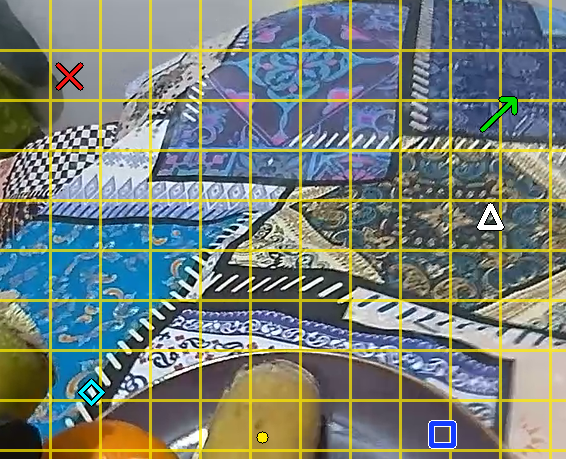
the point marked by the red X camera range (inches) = 58.0
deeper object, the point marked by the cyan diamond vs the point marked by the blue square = point marked by the cyan diamond
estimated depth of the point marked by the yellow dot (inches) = 5.5
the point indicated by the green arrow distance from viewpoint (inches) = 14.8
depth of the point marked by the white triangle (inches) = 12.3
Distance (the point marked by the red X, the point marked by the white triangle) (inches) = 58.6
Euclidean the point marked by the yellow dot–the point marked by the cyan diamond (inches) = 4.6
